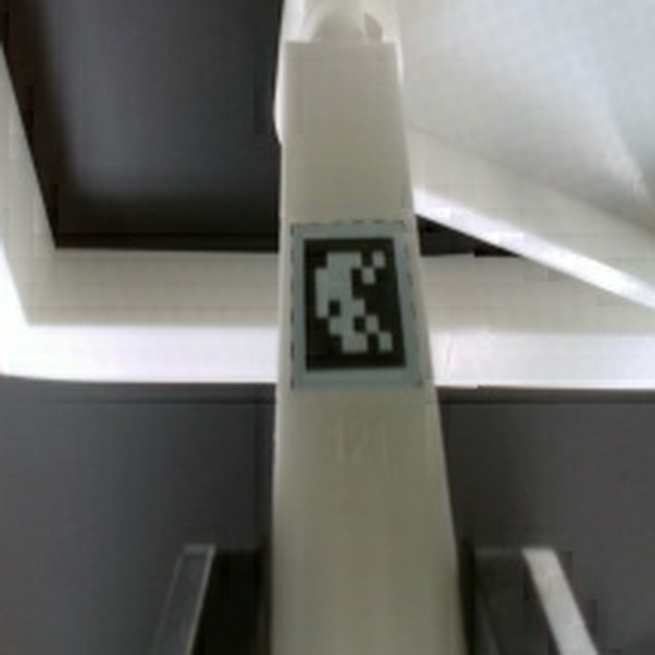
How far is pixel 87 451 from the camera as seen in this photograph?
0.296 m

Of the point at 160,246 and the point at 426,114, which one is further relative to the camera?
the point at 160,246

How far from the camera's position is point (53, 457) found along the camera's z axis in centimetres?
29.9

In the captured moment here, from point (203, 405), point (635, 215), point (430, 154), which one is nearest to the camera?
point (430, 154)

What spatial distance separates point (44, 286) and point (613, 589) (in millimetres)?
382

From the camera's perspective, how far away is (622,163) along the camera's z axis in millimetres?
211

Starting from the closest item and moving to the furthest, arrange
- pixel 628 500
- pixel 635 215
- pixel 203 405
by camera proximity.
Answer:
pixel 635 215
pixel 203 405
pixel 628 500

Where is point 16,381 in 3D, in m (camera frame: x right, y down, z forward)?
(-0.173, 0.017, 0.273)

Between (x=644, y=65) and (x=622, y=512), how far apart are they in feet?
0.624

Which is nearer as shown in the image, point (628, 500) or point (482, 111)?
point (482, 111)

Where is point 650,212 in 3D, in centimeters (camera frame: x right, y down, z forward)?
(14.8, -3.0, 22.0)

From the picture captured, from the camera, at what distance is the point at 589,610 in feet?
1.202

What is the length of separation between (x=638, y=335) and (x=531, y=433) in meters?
0.082

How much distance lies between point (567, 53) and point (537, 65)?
12 mm

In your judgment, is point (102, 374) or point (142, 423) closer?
point (102, 374)

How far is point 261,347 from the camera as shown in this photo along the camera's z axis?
21.8 centimetres

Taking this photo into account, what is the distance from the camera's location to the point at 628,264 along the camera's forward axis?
0.210 m

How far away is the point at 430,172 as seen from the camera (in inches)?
7.61

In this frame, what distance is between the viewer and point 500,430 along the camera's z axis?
286mm

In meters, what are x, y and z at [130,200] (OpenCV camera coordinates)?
(-0.091, -0.033, 0.224)

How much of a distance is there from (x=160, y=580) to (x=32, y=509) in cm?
8.7

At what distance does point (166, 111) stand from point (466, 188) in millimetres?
127

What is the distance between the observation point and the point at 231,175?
217mm
